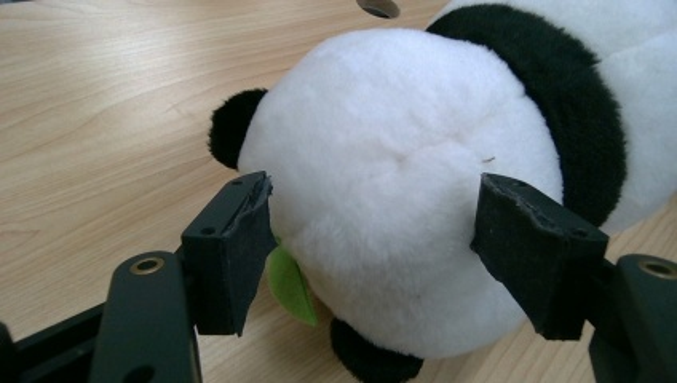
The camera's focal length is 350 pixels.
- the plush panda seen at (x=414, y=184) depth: 120 millimetres
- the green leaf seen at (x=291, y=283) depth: 152 millimetres
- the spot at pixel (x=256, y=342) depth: 159 millimetres
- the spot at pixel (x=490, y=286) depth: 129 millimetres
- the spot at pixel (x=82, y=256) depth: 161 millimetres
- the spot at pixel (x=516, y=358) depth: 184 millimetres
